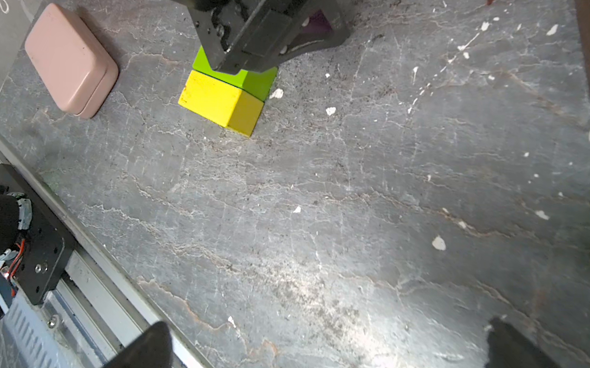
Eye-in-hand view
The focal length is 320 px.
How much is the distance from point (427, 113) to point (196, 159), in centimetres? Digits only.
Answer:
19.8
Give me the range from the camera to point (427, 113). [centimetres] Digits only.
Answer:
19.5
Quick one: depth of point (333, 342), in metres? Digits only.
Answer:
0.209
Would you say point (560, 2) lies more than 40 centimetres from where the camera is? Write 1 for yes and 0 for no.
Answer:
0
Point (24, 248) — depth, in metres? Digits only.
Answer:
0.385
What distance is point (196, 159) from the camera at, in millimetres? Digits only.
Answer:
294
